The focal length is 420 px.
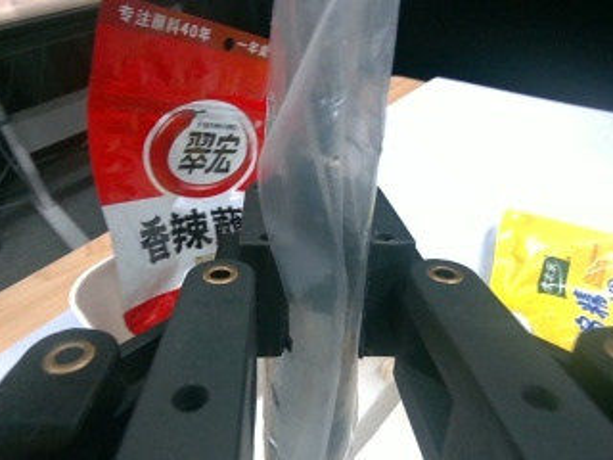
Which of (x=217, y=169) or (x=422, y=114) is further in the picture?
(x=422, y=114)

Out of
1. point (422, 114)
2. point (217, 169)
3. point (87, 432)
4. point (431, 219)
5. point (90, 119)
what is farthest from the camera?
point (422, 114)

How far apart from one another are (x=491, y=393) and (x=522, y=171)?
1.579 feet

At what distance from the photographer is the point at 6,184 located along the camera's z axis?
1.631m

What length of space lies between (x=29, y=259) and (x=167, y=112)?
1.455m

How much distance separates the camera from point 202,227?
266mm

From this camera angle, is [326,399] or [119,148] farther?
[119,148]

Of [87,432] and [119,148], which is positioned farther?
[119,148]

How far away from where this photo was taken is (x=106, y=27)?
7.22 inches

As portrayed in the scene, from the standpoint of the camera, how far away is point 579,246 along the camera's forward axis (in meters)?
0.331

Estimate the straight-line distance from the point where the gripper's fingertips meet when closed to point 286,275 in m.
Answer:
0.025

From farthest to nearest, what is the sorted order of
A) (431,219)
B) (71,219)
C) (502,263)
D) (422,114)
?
(71,219) > (422,114) > (431,219) > (502,263)

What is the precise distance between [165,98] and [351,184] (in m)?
0.182

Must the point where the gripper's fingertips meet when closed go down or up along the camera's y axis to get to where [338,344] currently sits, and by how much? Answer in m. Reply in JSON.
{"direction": "down", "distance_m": 0.029}

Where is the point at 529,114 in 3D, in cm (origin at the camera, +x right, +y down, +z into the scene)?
(30.6, -16.0, 58.7)

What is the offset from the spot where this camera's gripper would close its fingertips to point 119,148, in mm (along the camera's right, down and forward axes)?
(-97, -38, 106)

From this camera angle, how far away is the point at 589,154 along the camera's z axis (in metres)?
0.498

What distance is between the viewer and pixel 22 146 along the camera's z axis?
1395mm

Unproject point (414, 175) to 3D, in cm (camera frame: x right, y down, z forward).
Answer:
(12.1, -6.2, 47.5)

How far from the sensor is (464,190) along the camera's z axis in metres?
0.450

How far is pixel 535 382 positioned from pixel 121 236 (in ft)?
0.680

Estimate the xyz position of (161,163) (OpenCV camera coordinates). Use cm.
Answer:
(-8.5, -3.9, 24.0)

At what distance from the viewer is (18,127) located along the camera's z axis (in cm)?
137.2

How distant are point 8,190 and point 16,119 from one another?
406mm

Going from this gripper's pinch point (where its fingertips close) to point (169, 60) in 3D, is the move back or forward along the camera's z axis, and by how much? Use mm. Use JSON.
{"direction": "forward", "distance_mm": 109}

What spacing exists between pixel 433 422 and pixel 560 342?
0.872ft

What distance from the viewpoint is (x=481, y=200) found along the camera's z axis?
43.6cm
